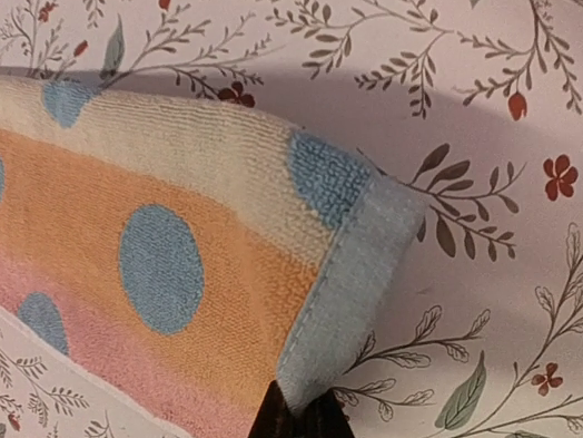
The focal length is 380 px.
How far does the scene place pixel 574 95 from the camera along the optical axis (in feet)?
0.371

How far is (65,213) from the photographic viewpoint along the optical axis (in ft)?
0.486

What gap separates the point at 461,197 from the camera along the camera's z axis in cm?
12.4

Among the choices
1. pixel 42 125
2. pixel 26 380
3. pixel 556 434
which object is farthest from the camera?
pixel 26 380

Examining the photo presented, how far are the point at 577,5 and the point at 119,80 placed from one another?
20.4cm

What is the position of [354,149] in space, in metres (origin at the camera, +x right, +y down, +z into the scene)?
(0.022, -0.024, 0.131)

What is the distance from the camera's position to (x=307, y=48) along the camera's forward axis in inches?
5.24

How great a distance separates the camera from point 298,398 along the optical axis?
8.2cm

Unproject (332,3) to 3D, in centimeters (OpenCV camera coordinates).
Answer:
(1.6, -8.3, 13.1)

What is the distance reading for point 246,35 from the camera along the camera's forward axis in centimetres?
13.8

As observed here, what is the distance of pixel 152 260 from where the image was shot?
136 mm

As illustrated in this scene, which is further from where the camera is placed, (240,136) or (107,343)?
(107,343)

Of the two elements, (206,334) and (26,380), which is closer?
(206,334)

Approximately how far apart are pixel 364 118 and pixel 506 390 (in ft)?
0.389

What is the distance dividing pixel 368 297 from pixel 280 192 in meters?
0.035

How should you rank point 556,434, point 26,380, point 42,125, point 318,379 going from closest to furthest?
point 318,379 → point 556,434 → point 42,125 → point 26,380

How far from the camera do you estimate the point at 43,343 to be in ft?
0.529

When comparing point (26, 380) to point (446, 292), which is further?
point (26, 380)

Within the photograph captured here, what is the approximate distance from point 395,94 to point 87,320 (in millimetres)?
159

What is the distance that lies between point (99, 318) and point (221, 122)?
10.4 centimetres

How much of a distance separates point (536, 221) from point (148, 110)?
145mm

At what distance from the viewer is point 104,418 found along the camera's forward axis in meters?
0.158

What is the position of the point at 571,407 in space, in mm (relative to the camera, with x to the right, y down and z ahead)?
(116, 81, 116)
